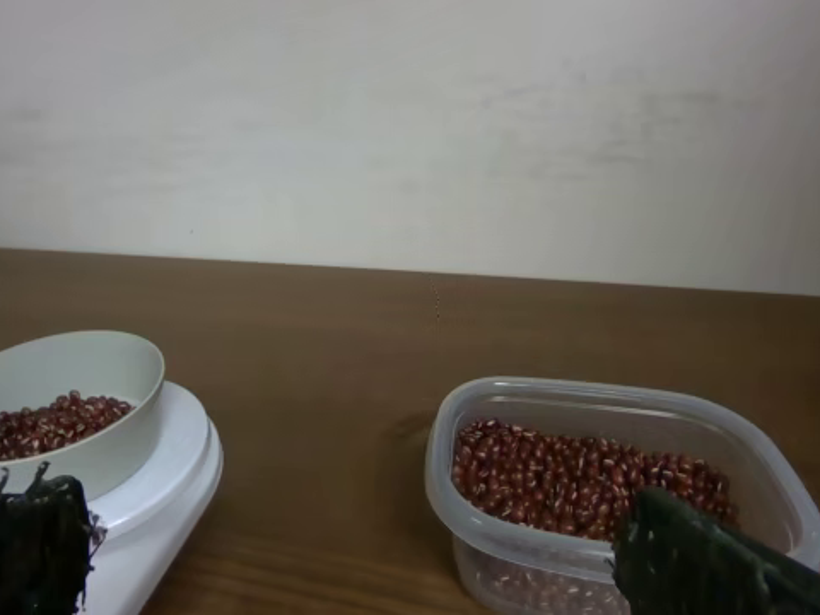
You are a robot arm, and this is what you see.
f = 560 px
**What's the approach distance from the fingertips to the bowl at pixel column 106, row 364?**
23 centimeters

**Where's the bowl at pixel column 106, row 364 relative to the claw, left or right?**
left

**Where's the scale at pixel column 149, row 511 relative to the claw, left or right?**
left

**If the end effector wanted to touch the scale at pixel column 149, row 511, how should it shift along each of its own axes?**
11 centimeters to the left / 15 centimeters down / 14 centimeters forward

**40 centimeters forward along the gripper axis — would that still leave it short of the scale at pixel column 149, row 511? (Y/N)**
N

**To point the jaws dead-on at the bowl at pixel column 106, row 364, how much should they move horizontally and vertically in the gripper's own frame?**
16 centimeters to the left / 11 centimeters down

